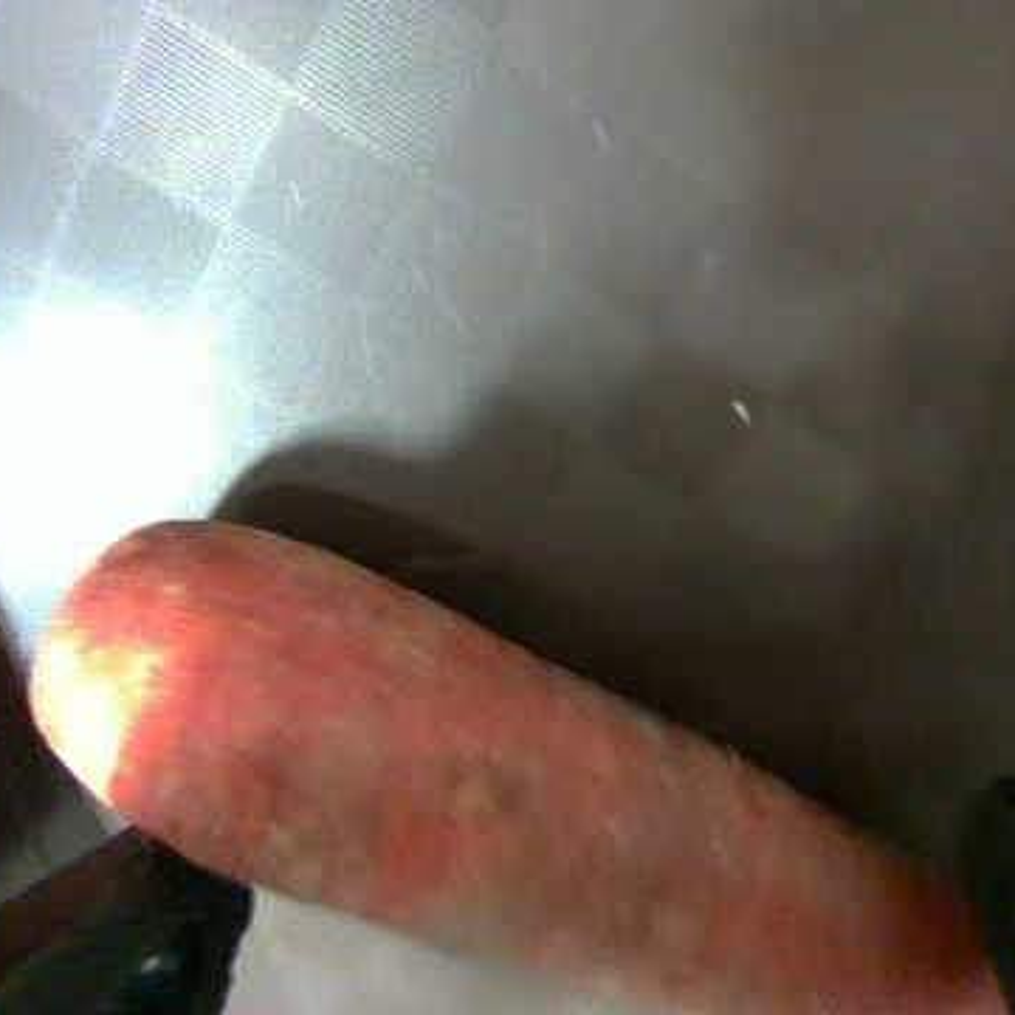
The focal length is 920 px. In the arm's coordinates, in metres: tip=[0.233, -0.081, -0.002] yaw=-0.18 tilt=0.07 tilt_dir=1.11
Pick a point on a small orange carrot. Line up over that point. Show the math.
Small orange carrot: at (452, 776)
Spot straight below the gripper: (589, 833)
Gap right in the picture ≈ -0.011 m
Gap up in the picture ≈ 0.019 m
Picture right, in the arm's axes = (cos(yaw), sin(yaw)) = (cos(-0.18), sin(-0.18)) = (0.984, -0.179)
Picture up, in the arm's axes = (-sin(yaw), cos(yaw)) = (0.179, 0.984)
Move = gap right * picture right + gap up * picture up = -0.011 * (0.984, -0.179) + 0.019 * (0.179, 0.984) = (-0.007, 0.021) m
Goal = tip + move = (0.233, -0.081) + (-0.007, 0.021) = (0.226, -0.060) m
Length of the move = sqrt((-0.007)^2 + 0.021^2) = 0.022 m
Lined up before the move (within 0.02 m)? 0.022 >= 0.02, so no
